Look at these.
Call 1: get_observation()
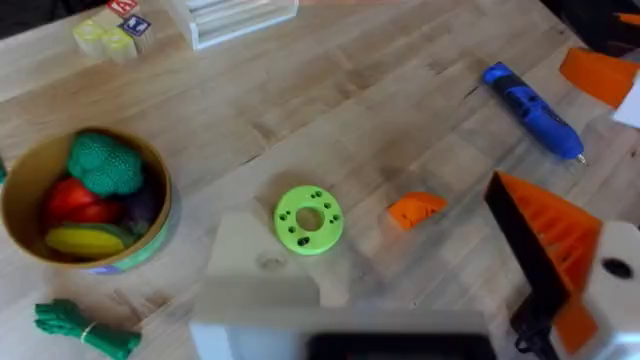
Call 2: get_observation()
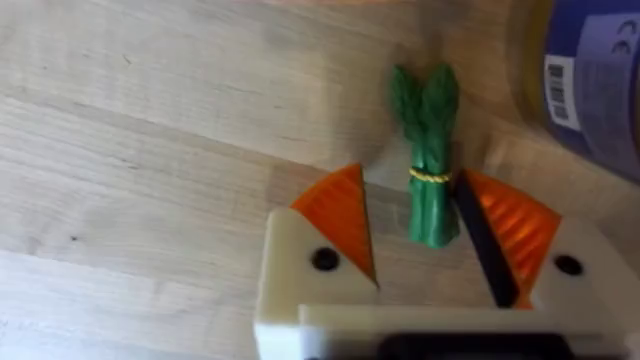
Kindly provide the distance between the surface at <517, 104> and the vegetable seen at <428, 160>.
Around 0.063 m

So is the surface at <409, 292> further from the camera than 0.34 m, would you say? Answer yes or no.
No

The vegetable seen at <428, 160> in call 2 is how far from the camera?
Around 0.199 m

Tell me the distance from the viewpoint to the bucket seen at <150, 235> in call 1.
Around 0.348 m

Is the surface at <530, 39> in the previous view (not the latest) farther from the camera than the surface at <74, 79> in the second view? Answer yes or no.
Yes

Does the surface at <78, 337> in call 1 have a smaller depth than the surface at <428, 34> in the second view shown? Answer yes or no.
No

